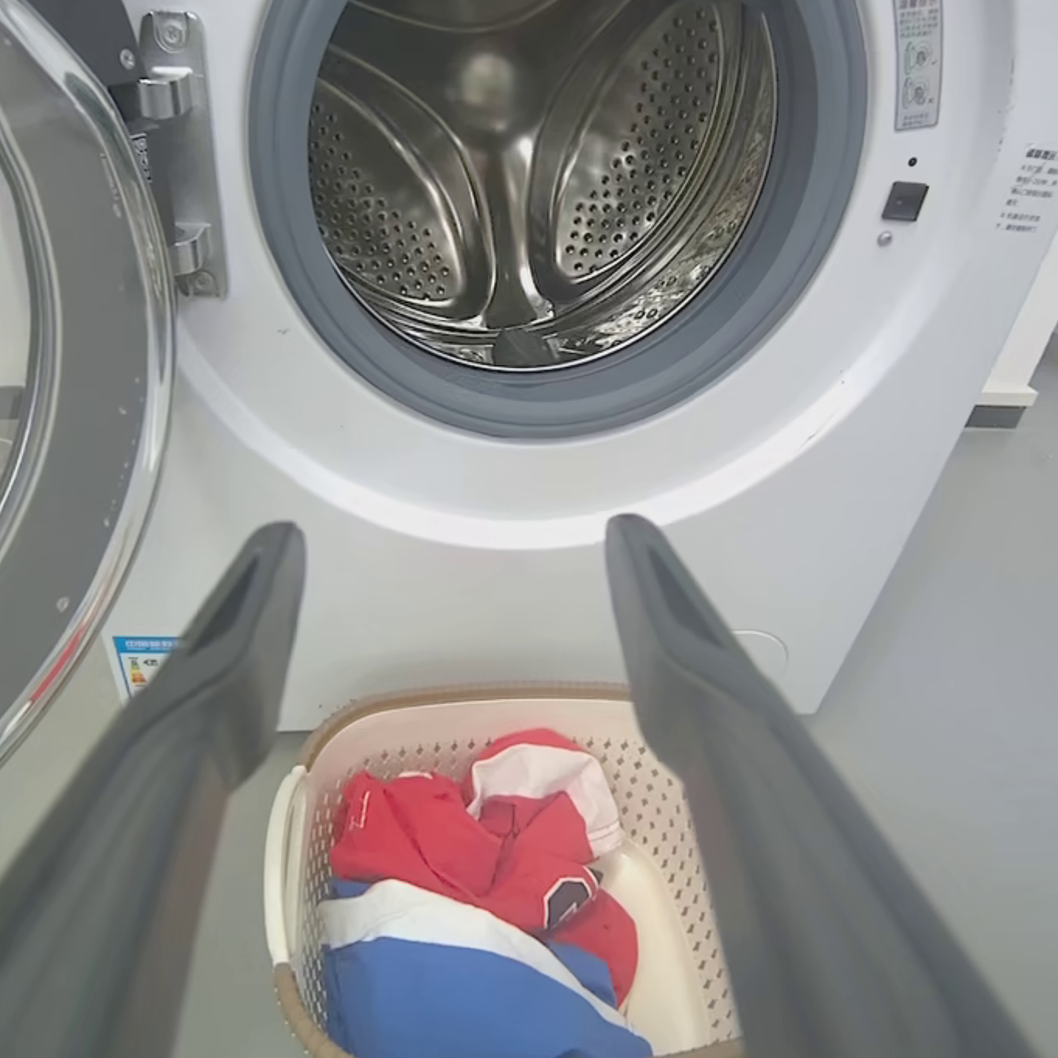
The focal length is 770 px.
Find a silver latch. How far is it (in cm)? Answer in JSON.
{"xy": [174, 104], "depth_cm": 38.4}
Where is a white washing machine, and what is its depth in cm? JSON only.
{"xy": [685, 291], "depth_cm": 51.1}
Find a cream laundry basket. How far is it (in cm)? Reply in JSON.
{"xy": [423, 730], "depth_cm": 54.7}
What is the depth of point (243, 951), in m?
0.529
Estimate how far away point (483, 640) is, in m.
0.601
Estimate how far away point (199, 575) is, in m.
0.533
